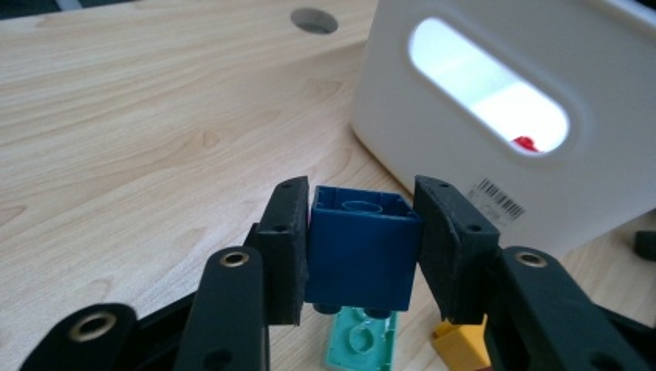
Prompt: The blue block at (359, 249) and the spot at pixel (75, 25): which is further from the camera? Answer in JSON.
Response: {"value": "spot at pixel (75, 25)"}

Prompt: Give the depth of the spot at pixel (559, 200) relative to the camera. Answer in mm. Answer in JSON.
Response: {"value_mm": 147}

Prompt: How far does the camera sit from the spot at pixel (147, 274) in mm? Answer in JSON.
Response: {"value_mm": 171}

